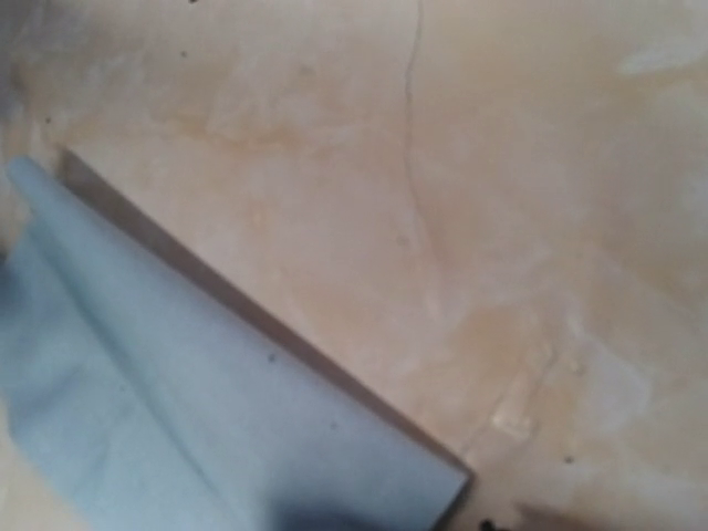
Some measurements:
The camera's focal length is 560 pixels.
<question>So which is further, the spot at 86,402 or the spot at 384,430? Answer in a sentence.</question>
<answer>Between the spot at 86,402 and the spot at 384,430, the more distant from the lens is the spot at 86,402.</answer>
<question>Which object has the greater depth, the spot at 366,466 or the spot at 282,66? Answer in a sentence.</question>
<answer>Between the spot at 366,466 and the spot at 282,66, the object deeper in the scene is the spot at 282,66.</answer>
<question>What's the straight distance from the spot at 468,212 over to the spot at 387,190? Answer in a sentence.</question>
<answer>The actual distance between the spot at 468,212 and the spot at 387,190 is close to 1.7 centimetres.</answer>
